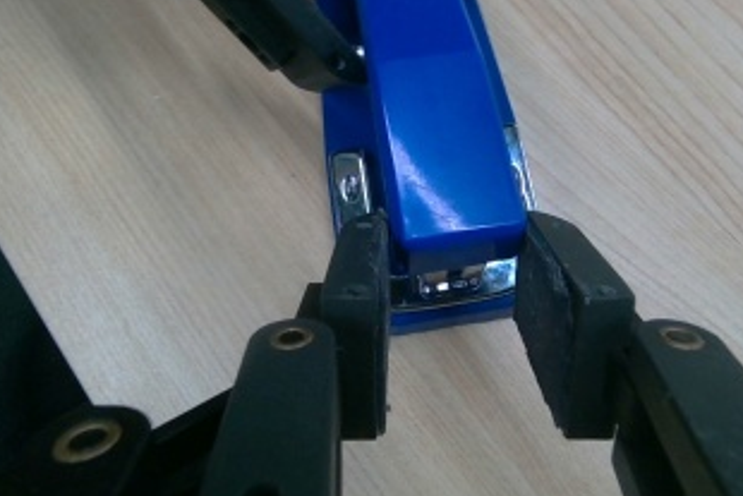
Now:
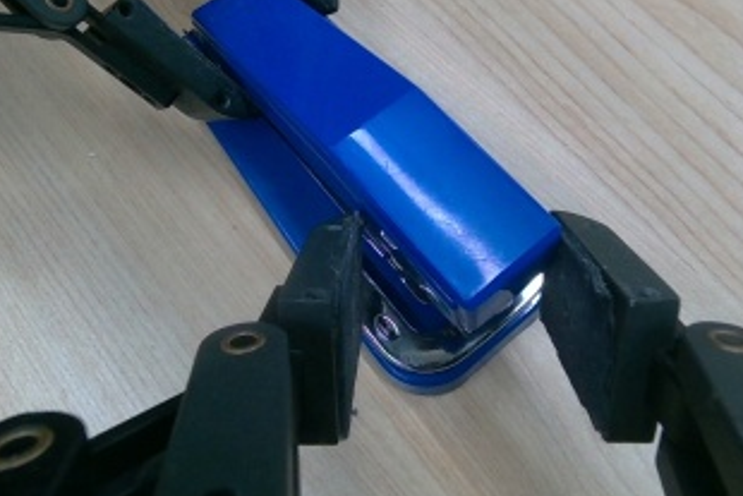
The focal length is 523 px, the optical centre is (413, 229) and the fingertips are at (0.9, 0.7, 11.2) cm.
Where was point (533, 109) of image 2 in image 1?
[586, 77]
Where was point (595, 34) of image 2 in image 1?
[650, 9]
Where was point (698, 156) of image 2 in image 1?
out of view
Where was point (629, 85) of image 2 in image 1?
[680, 59]
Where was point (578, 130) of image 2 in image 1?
[629, 100]
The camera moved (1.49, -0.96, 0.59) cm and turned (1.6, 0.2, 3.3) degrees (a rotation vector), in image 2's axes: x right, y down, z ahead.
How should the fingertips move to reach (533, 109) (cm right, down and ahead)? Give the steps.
Match in image 1: (586, 77)
Lens distortion: small
With the camera's turn undone = (586, 77) rotated by (-1.6, -0.2, -3.3) degrees = (574, 83)
Shift in x = 574 - 533 = 41 px
Pixels from centre = 574 - 413 = 161 px
Depth = (focal length · move right - pixels from centre · move ahead) / shift = (523 · 1.49 - 161 · 0.59) / 41 = (779.27 - 94.99) / 41 = 684.28 / 41 = 16.7 cm
Right of the camera = (x - centre x) · depth / focal length = (533 - 413) · 16.7 / 523 = 3.8 cm
Down from the camera = (y - centre y) · depth / focal length = (109 - 229) · 16.7 / 523 = -3.8 cm
From the fingertips = (right, down, depth) - fingertips = (3.8, -3.8, 16.7) - (0.9, 0.7, 11.2) = (2.9, -4.5, 5.5) cm
Between the fingers? no
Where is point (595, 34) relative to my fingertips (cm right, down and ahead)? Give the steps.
Match in image 1: (650, 9)
Lens distortion: small
With the camera's turn undone = (650, 9) rotated by (-1.6, -0.2, -3.3) degrees = (633, 13)
Shift in x = 633 - 595 = 38 px
Pixels from centre = 633 - 413 = 220 px
Depth = (focal length · move right - pixels from centre · move ahead) / shift = (523 · 1.49 - 220 · 0.59) / 38 = (779.27 - 129.8) / 38 = 649.47 / 38 = 17.1 cm
Right of the camera = (x - centre x) · depth / focal length = (595 - 413) · 17.1 / 523 = 6.0 cm
Down from the camera = (y - centre y) · depth / focal length = (34 - 229) · 17.1 / 523 = -6.4 cm
From the fingertips = (right, down, depth) - fingertips = (6.0, -6.4, 17.1) - (0.9, 0.7, 11.2) = (5.1, -7.1, 5.9) cm
Between the fingers? no
